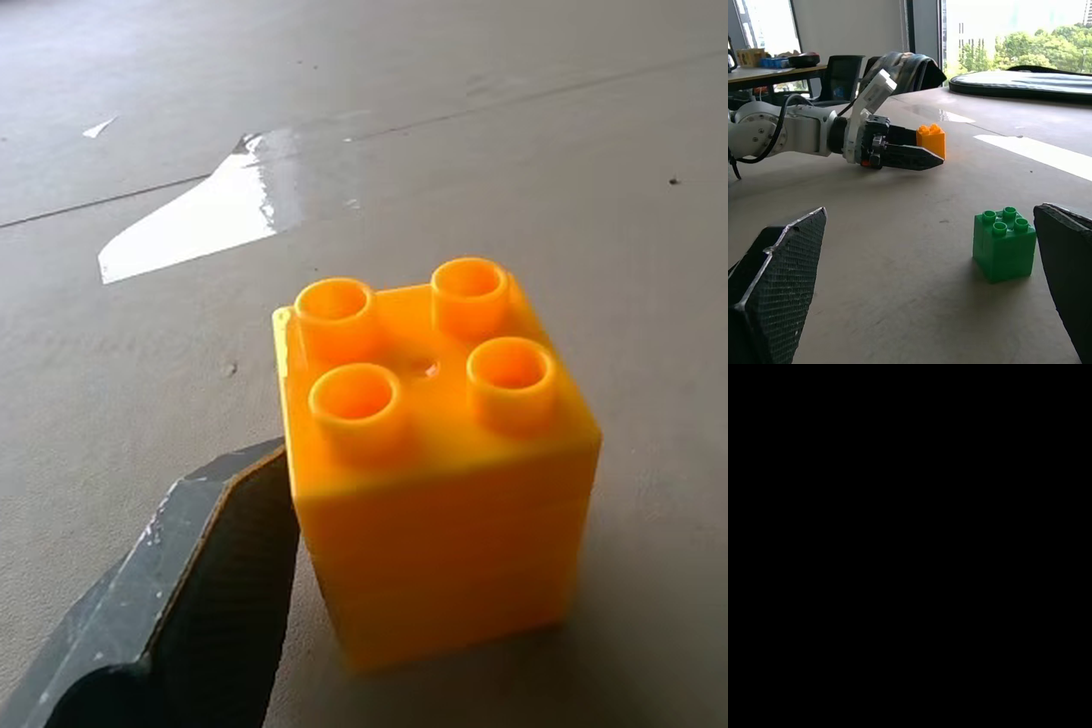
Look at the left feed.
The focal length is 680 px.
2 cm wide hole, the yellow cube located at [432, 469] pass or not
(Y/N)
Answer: N
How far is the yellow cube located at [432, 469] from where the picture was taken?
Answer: 7.1 cm
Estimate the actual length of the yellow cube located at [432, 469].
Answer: 5.1 cm
